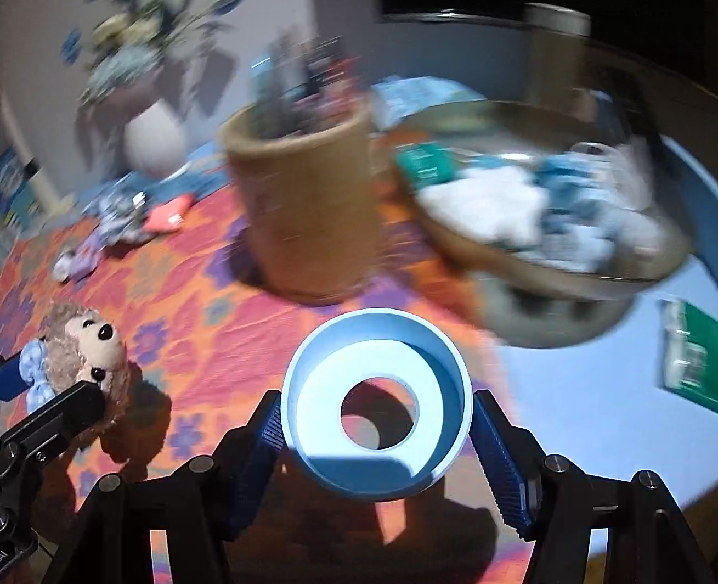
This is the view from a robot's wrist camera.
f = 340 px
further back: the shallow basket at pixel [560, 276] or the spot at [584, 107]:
the spot at [584, 107]
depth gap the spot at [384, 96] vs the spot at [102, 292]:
9.0 cm
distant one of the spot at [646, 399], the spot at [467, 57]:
the spot at [467, 57]
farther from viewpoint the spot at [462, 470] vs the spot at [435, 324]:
the spot at [435, 324]
